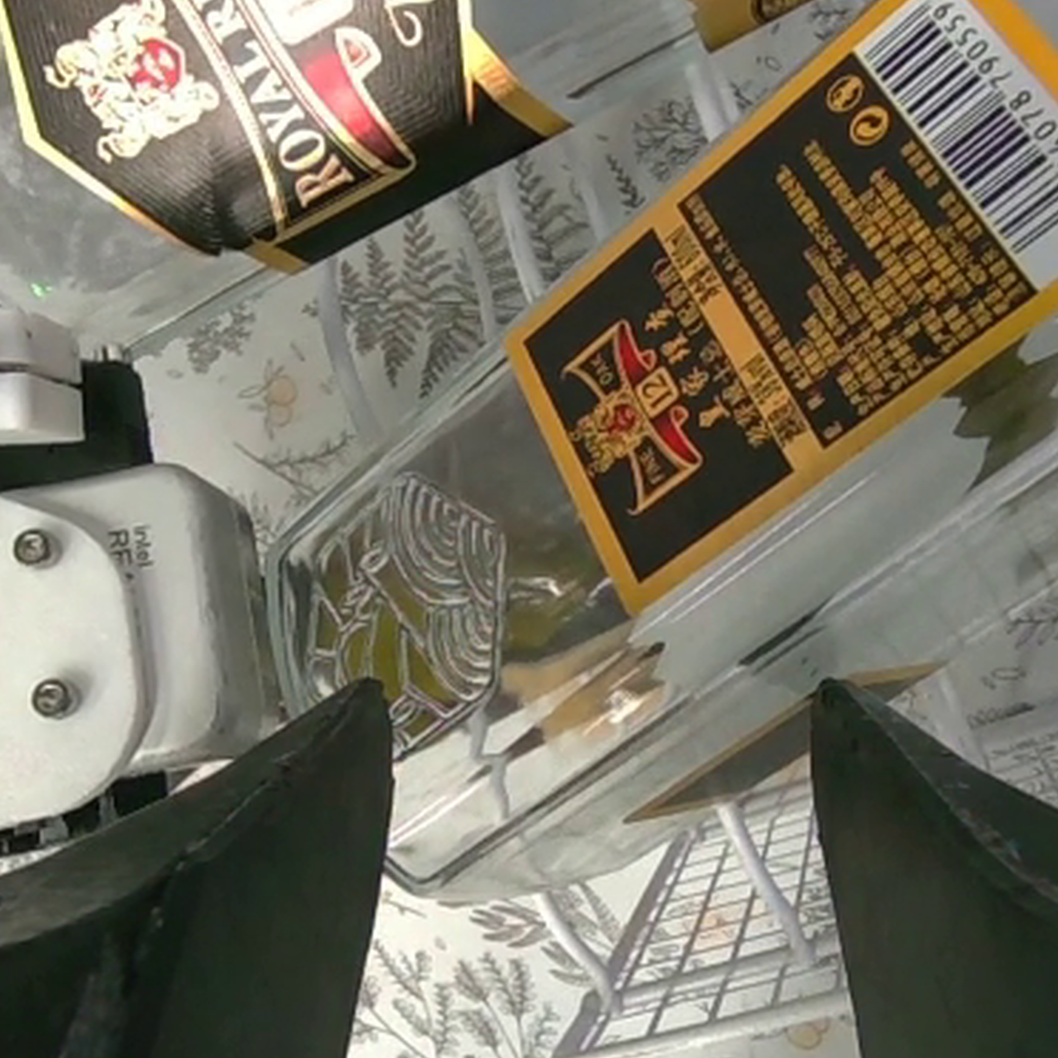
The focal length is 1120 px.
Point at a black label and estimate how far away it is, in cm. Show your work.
Position in the image: (246, 49)
Edge pixels: (12, 66), (499, 66)
Size in pixels = 499 - 12 = 487 px
True size: about 6.8 cm
Distance from the camera = focal length * true size / size in pixels = 1120 * 6.8 / 487 = 15.6 cm
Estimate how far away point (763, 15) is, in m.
0.15
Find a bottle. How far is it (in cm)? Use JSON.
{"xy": [95, 83], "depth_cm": 15.2}
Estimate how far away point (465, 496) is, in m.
0.15
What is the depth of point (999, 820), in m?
0.09
